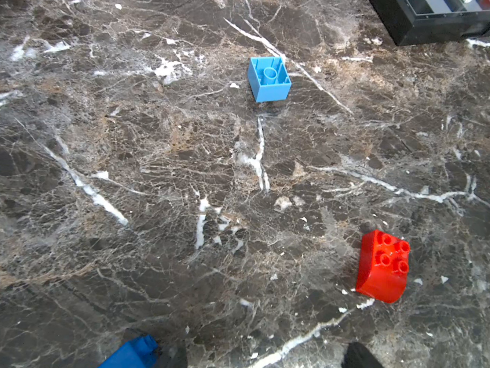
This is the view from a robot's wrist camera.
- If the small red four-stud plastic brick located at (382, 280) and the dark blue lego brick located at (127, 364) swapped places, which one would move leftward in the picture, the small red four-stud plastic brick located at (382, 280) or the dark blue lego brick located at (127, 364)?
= the small red four-stud plastic brick
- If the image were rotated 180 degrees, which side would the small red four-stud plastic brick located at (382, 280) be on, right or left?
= left
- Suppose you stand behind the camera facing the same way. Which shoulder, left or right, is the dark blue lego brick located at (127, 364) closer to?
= left
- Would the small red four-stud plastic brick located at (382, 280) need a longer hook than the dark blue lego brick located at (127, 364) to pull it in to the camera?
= yes
